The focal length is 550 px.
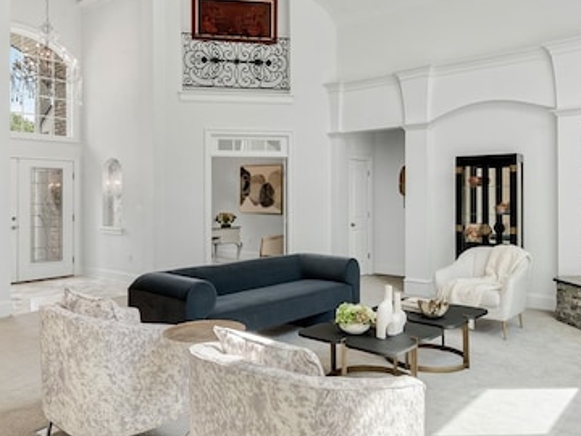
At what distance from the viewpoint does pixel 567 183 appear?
6.72 meters

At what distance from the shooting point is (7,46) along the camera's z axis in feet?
21.3

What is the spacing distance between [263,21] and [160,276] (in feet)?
18.6

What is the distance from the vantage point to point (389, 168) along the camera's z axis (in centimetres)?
994

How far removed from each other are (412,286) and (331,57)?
3.98 m

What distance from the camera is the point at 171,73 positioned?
844 cm

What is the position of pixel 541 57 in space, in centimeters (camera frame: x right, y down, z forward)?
(314, -202, 690)

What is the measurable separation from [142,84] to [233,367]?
7.26 metres

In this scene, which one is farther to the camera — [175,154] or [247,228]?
[247,228]

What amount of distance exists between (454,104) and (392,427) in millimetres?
6418

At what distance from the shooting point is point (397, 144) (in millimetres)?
9826

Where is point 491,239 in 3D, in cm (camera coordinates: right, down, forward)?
(266, 28, 742)

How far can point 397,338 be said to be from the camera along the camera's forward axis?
4131mm

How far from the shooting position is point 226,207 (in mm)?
12362

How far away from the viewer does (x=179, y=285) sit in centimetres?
466

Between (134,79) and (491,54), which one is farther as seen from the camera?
(134,79)

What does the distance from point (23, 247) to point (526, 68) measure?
8.11m

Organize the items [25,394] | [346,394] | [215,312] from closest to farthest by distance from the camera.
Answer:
1. [346,394]
2. [25,394]
3. [215,312]

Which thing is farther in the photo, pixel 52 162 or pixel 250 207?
pixel 250 207

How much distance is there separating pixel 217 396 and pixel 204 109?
23.0 ft

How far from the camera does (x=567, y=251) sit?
6738 mm

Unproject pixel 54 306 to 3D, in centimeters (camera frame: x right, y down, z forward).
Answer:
(-130, 48, 304)

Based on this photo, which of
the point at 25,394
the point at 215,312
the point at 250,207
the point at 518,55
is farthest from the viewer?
the point at 250,207
